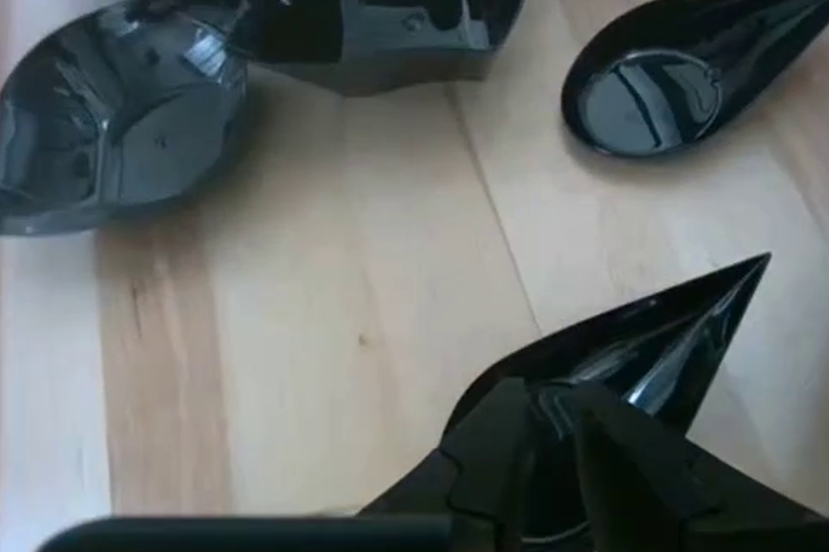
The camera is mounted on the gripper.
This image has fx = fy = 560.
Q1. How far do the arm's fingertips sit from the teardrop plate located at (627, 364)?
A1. ~31 mm

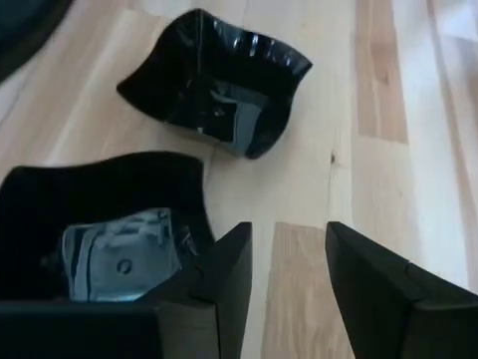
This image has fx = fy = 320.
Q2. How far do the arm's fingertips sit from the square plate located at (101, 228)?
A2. ~105 mm

